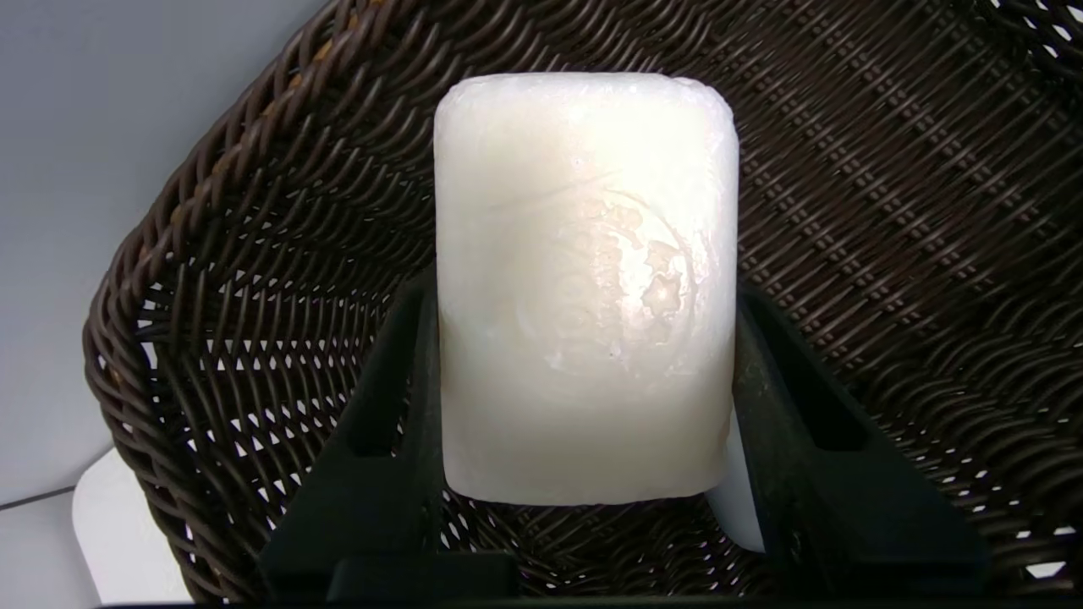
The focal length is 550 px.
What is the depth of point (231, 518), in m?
0.15
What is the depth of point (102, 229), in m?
0.19
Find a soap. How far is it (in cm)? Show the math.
Position in the image: (585, 157)
Edges: (586, 74), (586, 503)
Apparent span = 503 - 74 = 429 px
Real span ≈ 8.8 cm
Depth = focal length · real span / apparent span = 550 · 8.8 / 429 = 11.3 cm
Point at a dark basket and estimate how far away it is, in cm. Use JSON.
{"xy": [908, 111], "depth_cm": 17.1}
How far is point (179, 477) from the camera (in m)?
0.15
